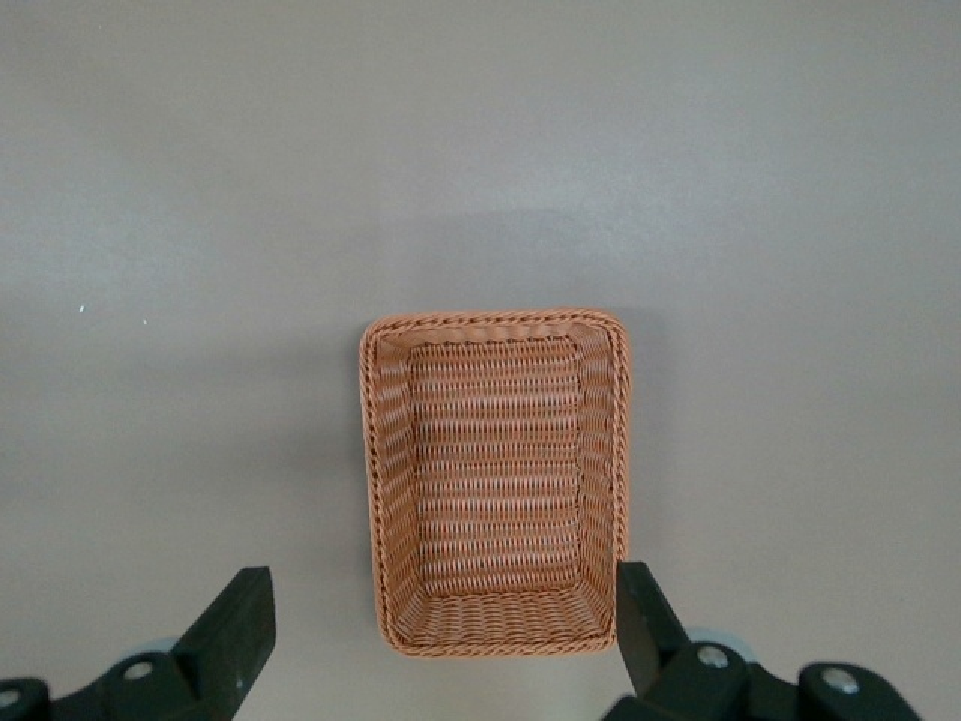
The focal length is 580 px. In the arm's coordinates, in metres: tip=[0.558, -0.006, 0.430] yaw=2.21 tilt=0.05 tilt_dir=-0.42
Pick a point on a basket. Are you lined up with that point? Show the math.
Basket: at (496, 412)
Spot straight below the gripper: (489, 362)
Offset right in the picture ≈ 0.006 m
Offset up in the picture ≈ -0.051 m
Picture right, in the arm's axes = (cos(yaw), sin(yaw)) = (cos(2.21), sin(2.21)) = (-0.597, 0.803)
Picture up, in the arm's axes = (-sin(yaw), cos(yaw)) = (-0.803, -0.597)
Move = offset right × picture right + offset up × picture up = 0.006 × (-0.597, 0.803) + (-0.051) × (-0.803, -0.597) = (0.037, 0.035) m
Target = tip + move = (0.558, -0.006) + (0.037, 0.035) = (0.595, 0.029) m
Distance to move = √(0.037² + 0.035²) = 0.051 m
Lined up (within 0.02 m)? 0.051 ≥ 0.02, so no
